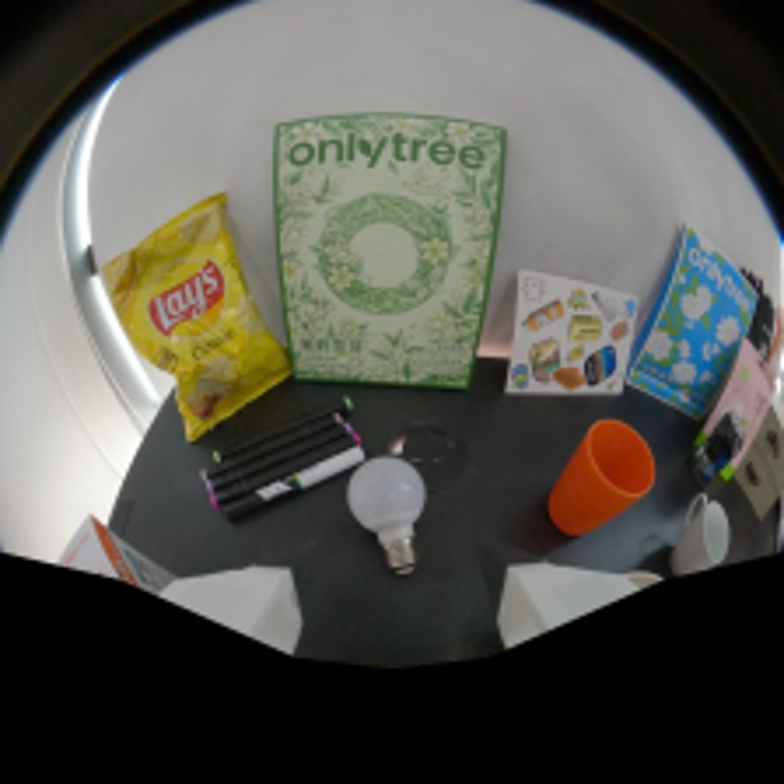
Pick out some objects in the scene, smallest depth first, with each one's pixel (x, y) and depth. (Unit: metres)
1. white light bulb: [386, 495]; 0.195 m
2. orange plastic cup: [610, 470]; 0.221 m
3. yellow chip bag: [180, 295]; 0.233 m
4. green floral box: [386, 225]; 0.242 m
5. black marker pen: [253, 481]; 0.243 m
6. black marker pen: [323, 470]; 0.259 m
7. black marker pen: [330, 425]; 0.295 m
8. black marker pen: [344, 407]; 0.316 m

